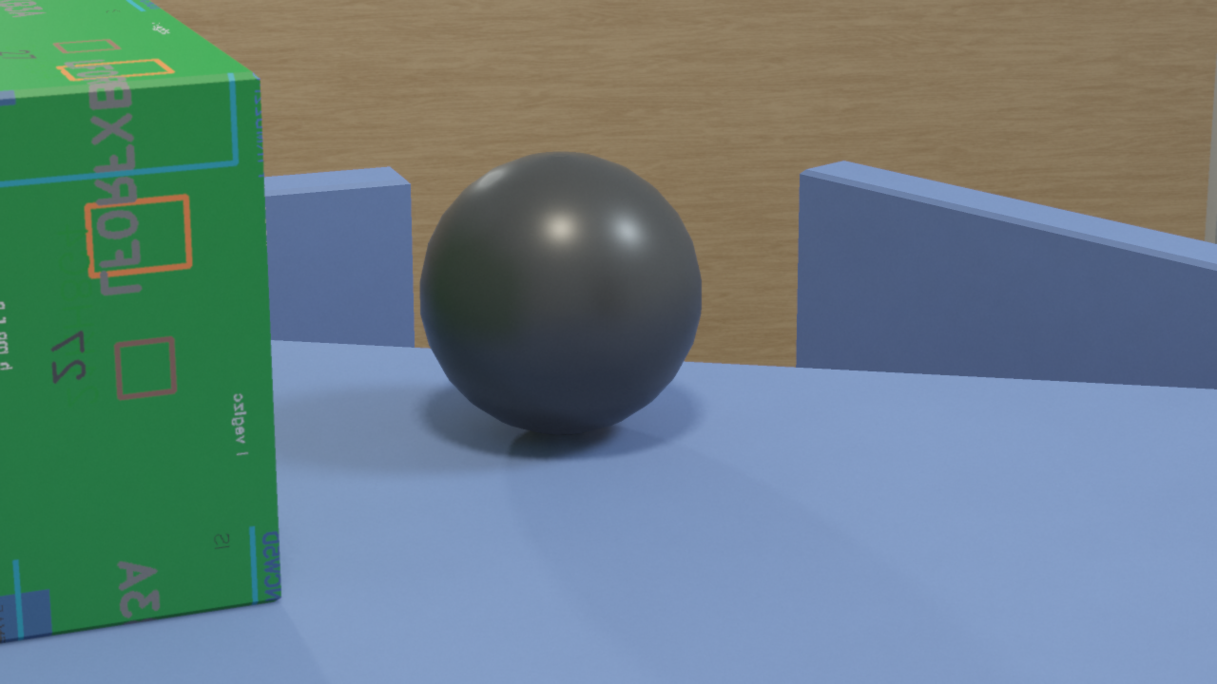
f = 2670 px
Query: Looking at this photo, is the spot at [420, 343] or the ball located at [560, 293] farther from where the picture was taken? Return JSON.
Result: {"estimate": "spot at [420, 343]"}
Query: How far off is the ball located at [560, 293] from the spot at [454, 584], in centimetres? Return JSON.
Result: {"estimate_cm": 5.3}
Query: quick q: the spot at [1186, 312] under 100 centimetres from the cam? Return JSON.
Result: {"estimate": true}
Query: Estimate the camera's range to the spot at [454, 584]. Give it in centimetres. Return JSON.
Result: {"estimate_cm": 35.0}
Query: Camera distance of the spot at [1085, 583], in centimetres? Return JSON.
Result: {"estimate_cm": 35.0}
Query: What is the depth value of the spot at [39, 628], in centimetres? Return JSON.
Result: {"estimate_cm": 33.3}
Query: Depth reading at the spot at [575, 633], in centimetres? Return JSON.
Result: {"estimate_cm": 33.5}
